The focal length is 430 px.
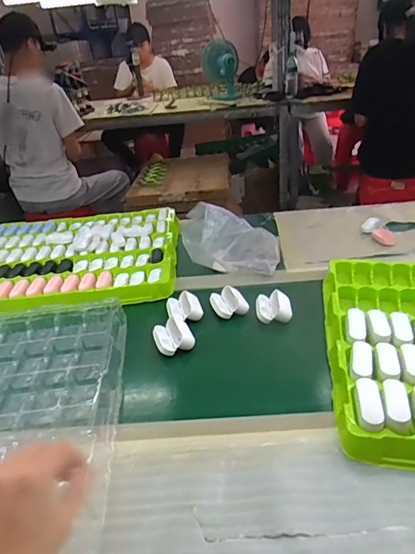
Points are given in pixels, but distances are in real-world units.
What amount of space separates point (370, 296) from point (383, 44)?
174.7cm

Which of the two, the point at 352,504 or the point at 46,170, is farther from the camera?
the point at 46,170

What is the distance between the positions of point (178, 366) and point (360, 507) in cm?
31.0

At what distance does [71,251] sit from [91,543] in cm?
61.7

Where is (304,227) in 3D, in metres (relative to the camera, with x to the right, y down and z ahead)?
(0.213, -0.109, 0.937)

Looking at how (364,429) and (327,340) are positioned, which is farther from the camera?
(327,340)

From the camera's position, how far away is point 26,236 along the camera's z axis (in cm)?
101.0

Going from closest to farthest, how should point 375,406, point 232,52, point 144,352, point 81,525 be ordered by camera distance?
point 81,525
point 375,406
point 144,352
point 232,52

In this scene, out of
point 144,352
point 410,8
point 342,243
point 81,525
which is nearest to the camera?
point 81,525

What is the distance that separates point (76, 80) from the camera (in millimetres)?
2455

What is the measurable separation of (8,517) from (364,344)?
43.2 cm

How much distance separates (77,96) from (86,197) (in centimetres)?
69.8

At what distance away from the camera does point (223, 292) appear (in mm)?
722

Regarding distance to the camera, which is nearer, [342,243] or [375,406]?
[375,406]

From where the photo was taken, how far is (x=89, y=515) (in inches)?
15.70

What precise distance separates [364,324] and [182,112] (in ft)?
6.964

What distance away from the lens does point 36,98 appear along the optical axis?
6.170ft

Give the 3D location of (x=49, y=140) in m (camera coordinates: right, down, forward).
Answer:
(-0.732, -0.635, 1.984)

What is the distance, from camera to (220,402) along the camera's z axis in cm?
59.6

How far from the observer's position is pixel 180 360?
2.084 feet

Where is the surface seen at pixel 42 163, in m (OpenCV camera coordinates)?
(-0.774, -0.531, 2.003)

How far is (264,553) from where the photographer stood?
1.207 feet

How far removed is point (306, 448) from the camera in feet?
1.497
